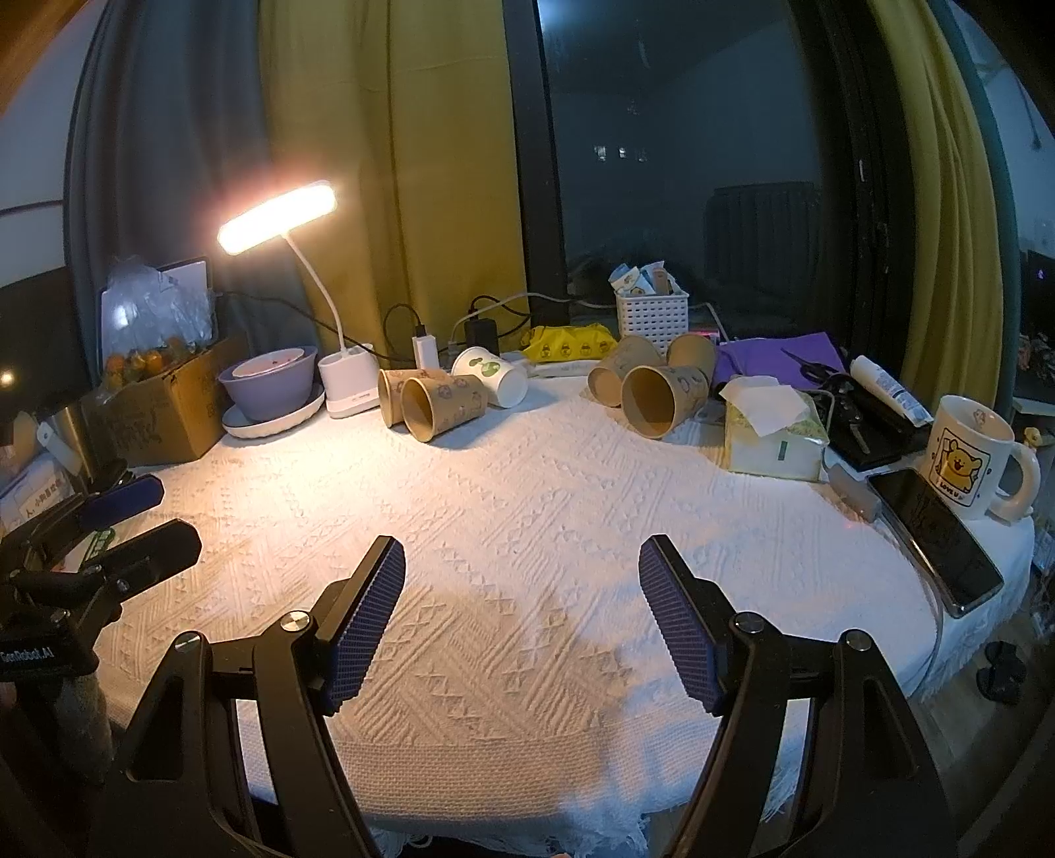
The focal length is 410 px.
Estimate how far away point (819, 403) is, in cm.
35.8
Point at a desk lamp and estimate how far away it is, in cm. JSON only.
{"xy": [349, 370], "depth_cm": 56.1}
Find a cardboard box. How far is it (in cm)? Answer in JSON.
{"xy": [181, 395], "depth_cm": 40.6}
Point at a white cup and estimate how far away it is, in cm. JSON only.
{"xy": [503, 379], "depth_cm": 48.6}
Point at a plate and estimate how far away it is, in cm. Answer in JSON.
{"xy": [236, 424], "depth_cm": 49.4}
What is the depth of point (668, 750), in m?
0.139
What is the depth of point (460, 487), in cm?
36.5
